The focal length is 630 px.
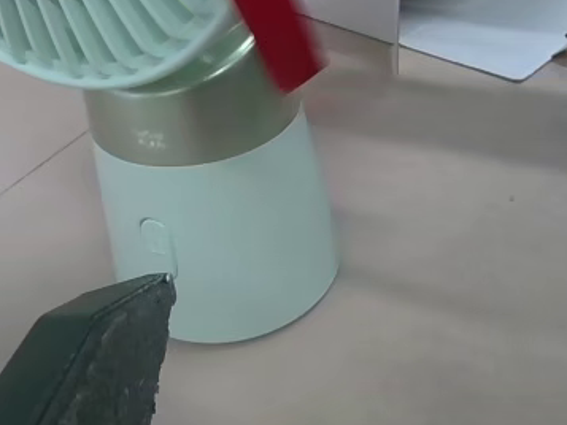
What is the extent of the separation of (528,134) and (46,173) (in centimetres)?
22.9

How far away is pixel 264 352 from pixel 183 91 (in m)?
0.086

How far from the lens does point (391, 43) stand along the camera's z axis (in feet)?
1.271

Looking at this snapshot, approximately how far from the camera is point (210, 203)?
7.22 inches

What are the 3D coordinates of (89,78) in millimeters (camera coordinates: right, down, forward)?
(-42, -29, 145)

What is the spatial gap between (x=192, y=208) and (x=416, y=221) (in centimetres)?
10.2

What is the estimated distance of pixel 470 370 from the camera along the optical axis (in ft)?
0.607

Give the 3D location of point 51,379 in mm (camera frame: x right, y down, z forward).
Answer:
(-24, 17, 66)

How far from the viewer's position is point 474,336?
0.642ft

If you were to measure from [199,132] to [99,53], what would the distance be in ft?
0.129

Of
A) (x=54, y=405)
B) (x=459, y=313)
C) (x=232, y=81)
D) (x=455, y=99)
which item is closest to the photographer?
(x=54, y=405)

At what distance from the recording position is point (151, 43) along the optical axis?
0.131 meters

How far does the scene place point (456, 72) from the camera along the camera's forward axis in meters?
0.355

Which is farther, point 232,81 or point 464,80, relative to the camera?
point 464,80

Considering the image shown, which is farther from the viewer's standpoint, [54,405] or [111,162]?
[111,162]

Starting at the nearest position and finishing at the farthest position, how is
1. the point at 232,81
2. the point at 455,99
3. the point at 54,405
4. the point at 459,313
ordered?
1. the point at 54,405
2. the point at 232,81
3. the point at 459,313
4. the point at 455,99

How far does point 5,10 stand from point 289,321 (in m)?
0.119

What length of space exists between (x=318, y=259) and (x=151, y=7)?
4.24 inches

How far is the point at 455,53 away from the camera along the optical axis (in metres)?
0.362

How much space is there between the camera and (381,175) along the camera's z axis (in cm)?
27.5

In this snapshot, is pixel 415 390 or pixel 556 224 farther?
pixel 556 224

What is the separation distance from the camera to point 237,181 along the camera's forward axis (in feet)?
0.599

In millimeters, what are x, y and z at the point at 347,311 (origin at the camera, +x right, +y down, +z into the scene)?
(22, 34, 211)
